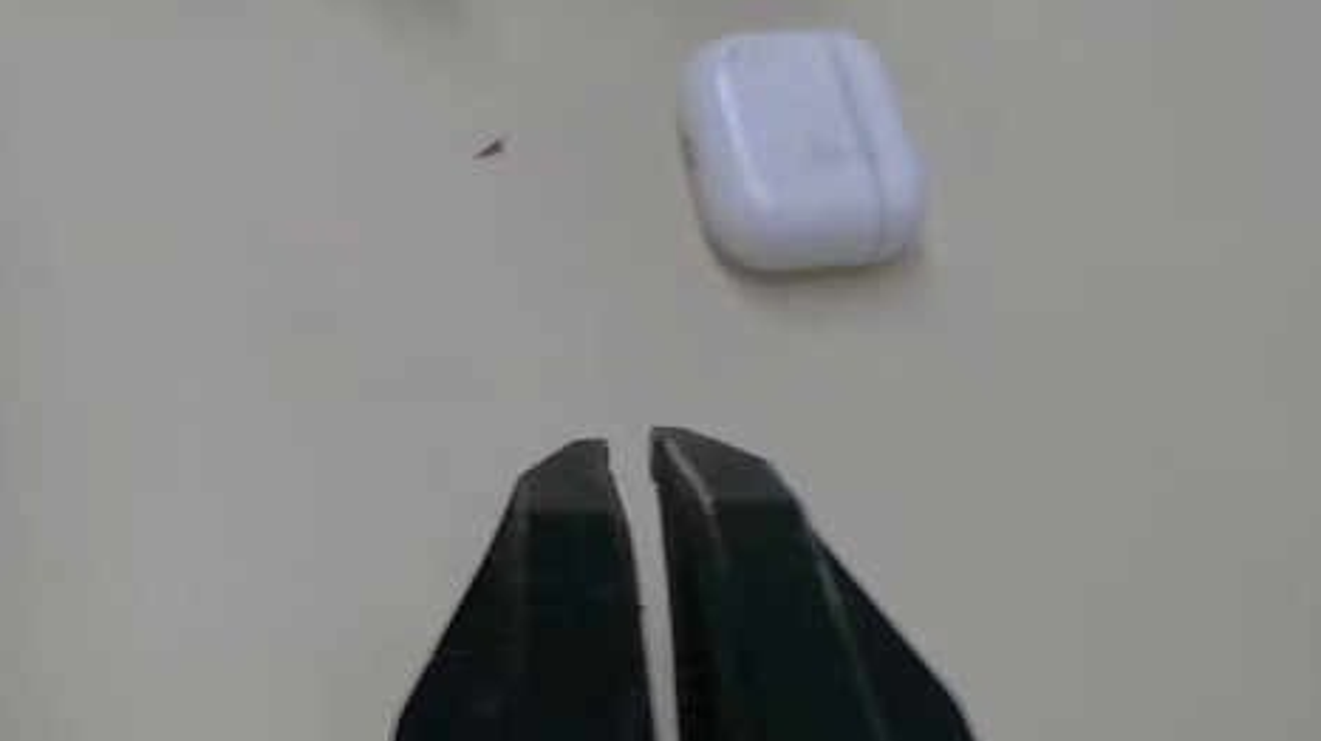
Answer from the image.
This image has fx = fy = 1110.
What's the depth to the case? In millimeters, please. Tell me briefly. From where the picture was taken, the case is about 206 mm away.
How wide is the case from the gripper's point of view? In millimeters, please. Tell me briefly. Side to side, the width of the case is about 42 mm.
